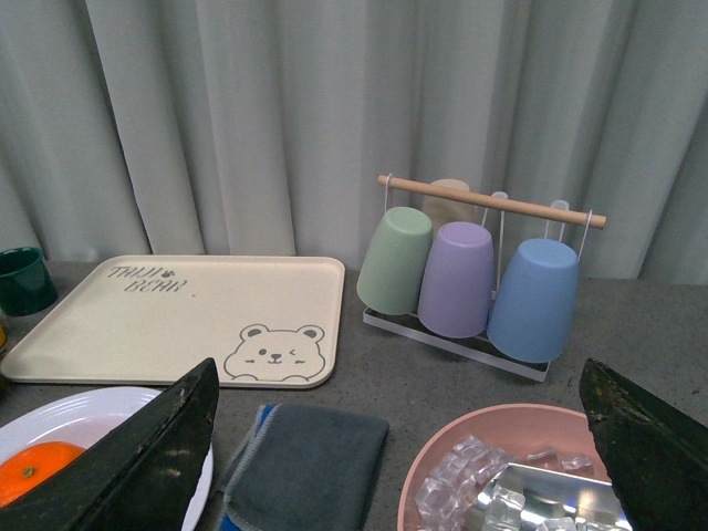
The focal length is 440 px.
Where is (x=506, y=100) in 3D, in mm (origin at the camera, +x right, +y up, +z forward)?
(198, 223, 572)

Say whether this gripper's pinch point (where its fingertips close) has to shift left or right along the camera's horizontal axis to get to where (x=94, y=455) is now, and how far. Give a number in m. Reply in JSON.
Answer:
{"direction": "left", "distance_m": 0.049}

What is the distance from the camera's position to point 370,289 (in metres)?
0.49

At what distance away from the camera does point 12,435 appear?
1.285 ft

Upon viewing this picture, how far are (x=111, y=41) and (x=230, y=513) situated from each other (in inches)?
20.48

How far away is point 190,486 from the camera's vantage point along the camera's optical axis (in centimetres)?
8.6

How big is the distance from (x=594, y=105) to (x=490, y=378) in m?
0.37

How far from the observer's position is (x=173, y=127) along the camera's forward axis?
58.7cm

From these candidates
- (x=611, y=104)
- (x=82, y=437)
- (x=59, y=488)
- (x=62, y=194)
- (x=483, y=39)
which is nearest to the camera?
(x=59, y=488)

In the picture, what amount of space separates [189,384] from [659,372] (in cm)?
55.8

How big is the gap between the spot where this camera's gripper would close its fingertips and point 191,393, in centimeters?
4.2

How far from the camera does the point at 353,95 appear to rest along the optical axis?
54.7cm

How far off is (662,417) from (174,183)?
2.110 ft

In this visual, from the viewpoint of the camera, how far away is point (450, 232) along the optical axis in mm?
431

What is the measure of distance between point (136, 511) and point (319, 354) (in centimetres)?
44.9

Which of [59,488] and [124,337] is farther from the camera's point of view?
[124,337]

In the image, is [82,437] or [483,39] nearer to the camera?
[82,437]

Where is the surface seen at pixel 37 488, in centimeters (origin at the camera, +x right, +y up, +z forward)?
(-4.4, -3.0, 6.1)

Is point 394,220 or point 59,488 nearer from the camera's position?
point 59,488

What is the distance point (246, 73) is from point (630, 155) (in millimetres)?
514

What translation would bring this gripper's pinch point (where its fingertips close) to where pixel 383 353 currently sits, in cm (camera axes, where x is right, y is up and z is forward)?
(2.6, -7.4, 41.8)

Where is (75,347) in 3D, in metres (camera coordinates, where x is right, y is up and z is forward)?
(-0.341, -0.094, 0.534)

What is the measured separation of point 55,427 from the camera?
0.41 m

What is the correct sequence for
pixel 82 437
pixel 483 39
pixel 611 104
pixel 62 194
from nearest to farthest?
pixel 82 437 → pixel 483 39 → pixel 611 104 → pixel 62 194

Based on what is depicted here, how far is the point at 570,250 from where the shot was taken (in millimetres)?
404

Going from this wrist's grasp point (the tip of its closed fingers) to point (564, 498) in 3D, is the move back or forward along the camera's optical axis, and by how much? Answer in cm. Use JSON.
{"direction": "forward", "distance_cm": 18.3}

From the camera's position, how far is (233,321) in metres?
0.57
